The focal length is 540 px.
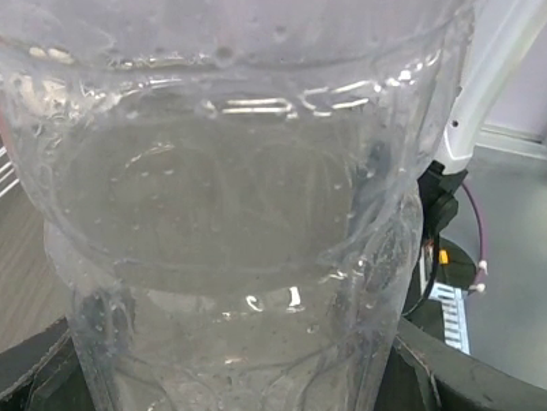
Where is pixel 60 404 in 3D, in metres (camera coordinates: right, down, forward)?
(-0.038, 0.035, 0.091)

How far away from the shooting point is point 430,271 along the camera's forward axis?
1.923 feet

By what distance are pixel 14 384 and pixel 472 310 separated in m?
0.549

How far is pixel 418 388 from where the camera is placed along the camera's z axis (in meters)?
0.087

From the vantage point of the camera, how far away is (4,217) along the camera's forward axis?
0.558 m

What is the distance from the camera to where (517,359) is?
0.527 m

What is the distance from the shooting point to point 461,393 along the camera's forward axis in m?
0.074

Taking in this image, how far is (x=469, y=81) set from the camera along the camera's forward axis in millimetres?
444

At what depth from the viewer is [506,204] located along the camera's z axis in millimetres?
703

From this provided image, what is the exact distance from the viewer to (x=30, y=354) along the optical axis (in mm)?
100

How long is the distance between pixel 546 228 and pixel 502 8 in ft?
1.169

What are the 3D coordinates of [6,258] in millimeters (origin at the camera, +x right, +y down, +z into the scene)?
(-267, 53, 520)

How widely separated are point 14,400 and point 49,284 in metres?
0.468

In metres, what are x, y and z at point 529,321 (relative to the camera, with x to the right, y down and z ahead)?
(0.269, 0.122, 0.564)

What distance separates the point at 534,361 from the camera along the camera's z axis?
1.734ft
